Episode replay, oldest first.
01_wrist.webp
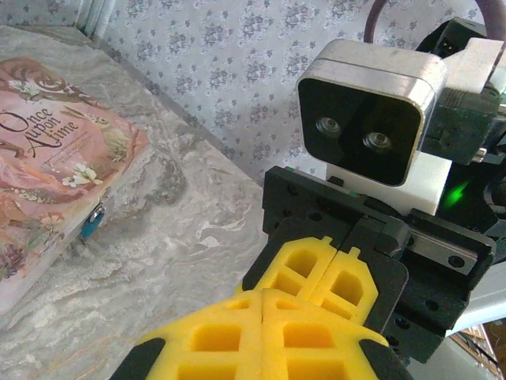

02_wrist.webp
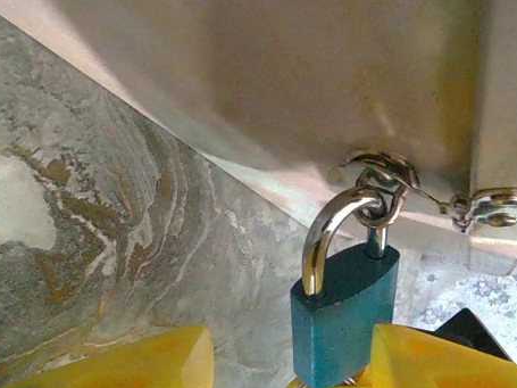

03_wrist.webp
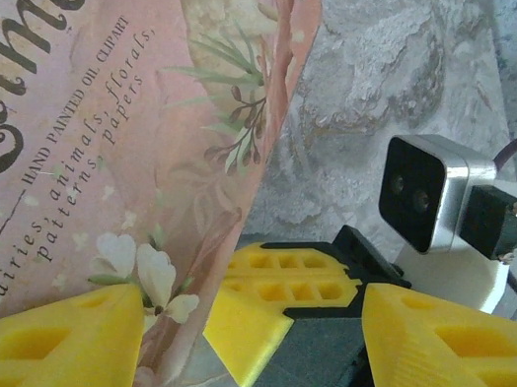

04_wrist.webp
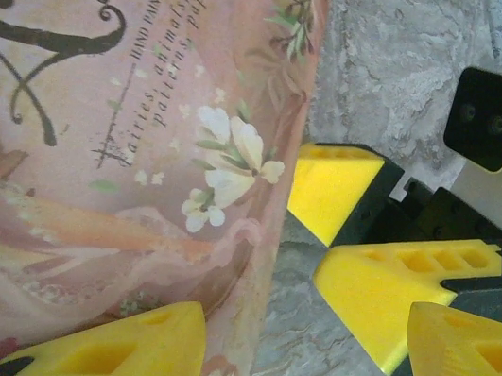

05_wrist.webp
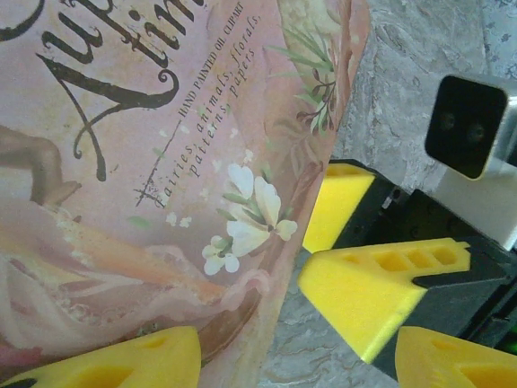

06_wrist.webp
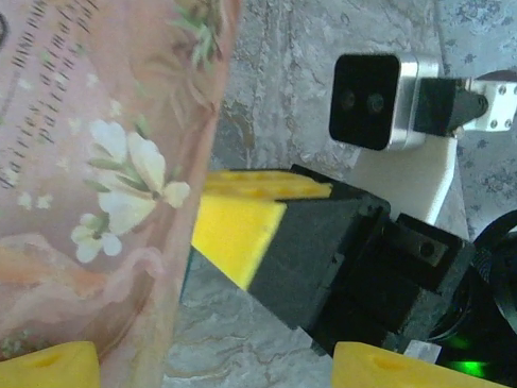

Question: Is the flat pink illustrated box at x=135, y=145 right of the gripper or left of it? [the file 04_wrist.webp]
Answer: Left

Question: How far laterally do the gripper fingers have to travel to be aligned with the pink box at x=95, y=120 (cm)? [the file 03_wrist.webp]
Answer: 3.7 cm to the left

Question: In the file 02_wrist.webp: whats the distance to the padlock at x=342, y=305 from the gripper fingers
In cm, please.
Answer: Roughly 1.4 cm

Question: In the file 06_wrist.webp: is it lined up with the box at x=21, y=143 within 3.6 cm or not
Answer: No

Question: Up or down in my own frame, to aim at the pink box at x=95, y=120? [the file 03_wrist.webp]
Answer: Up

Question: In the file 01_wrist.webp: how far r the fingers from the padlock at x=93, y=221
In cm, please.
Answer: Roughly 30.6 cm

